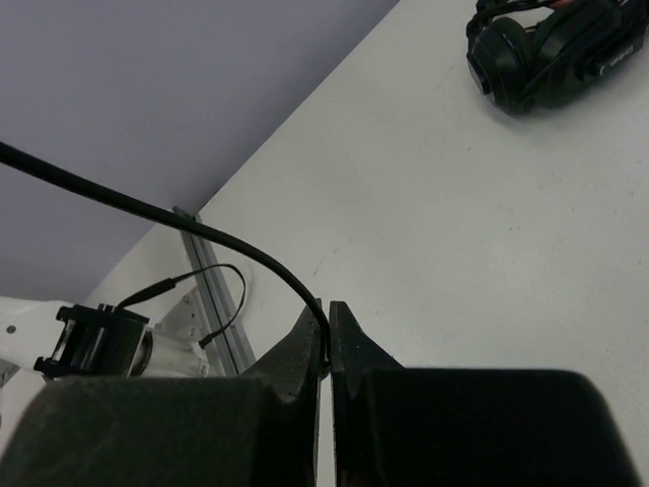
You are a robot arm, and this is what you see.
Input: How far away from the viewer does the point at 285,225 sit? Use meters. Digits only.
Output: 0.514
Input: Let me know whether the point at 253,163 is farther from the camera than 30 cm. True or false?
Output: True.
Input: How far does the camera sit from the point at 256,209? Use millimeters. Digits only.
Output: 562
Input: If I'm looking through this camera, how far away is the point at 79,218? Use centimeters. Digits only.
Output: 62.3
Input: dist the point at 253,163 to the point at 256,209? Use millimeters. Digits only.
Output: 91
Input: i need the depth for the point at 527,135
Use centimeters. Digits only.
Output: 37.6
